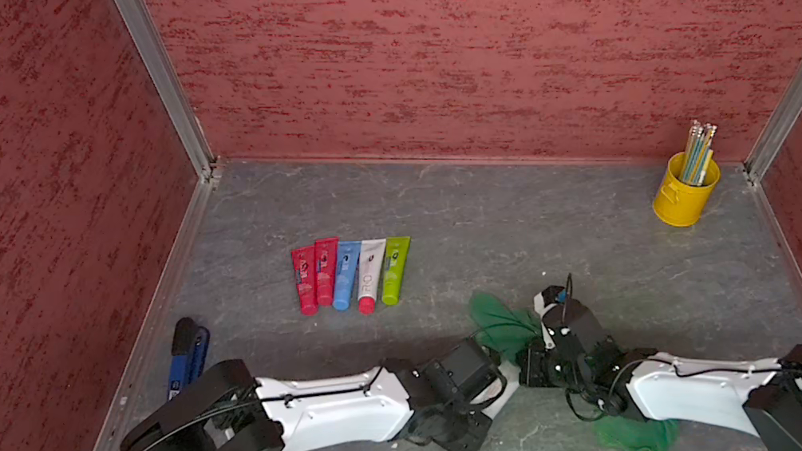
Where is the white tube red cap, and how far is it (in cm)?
(372, 251), 107.5 cm
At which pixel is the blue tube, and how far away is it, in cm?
(347, 259), 106.1 cm
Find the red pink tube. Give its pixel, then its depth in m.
(325, 249), 1.075 m
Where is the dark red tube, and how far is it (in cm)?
(305, 268), 104.7 cm
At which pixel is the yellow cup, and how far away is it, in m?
(679, 203), 1.071 m
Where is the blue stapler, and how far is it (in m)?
(190, 344), 0.933 m
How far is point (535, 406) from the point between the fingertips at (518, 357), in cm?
8.0
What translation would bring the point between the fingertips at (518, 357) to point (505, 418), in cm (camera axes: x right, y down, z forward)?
-2.4, 8.4, -4.5
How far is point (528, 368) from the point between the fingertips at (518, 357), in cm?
10.9
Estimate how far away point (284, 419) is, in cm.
47.5
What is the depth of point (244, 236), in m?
1.11
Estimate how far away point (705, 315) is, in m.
1.01
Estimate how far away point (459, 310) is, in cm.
101.3
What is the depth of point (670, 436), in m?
0.86
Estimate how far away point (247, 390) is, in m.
0.49
